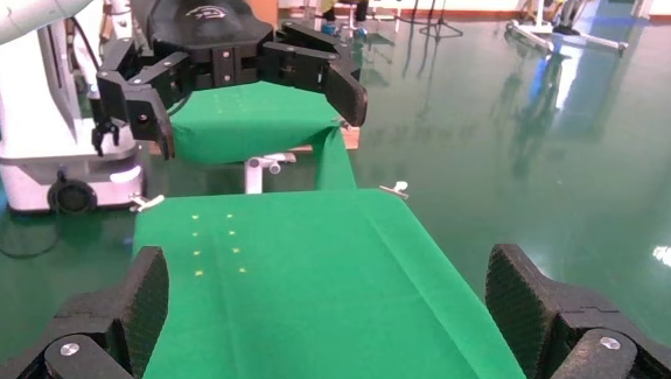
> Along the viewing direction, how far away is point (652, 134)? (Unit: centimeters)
297.7
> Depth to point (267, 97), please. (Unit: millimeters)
1706
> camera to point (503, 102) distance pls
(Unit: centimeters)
336.2
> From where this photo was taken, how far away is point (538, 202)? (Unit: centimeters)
229.3
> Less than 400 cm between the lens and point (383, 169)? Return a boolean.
True
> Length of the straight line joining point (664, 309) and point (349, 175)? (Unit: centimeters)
113.5
